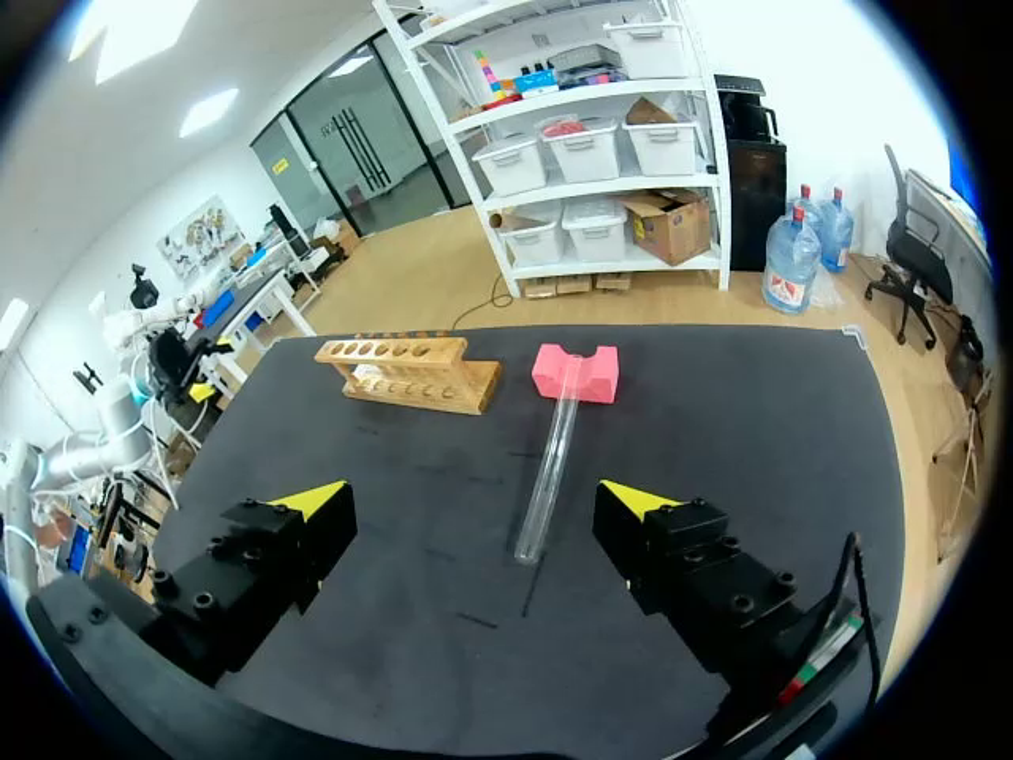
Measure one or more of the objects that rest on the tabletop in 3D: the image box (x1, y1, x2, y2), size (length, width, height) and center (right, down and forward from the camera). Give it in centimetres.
- pink foam block: [532, 344, 619, 404], [8.2, 4.3, 4.0], [7.2, -0.3, 33.4] cm

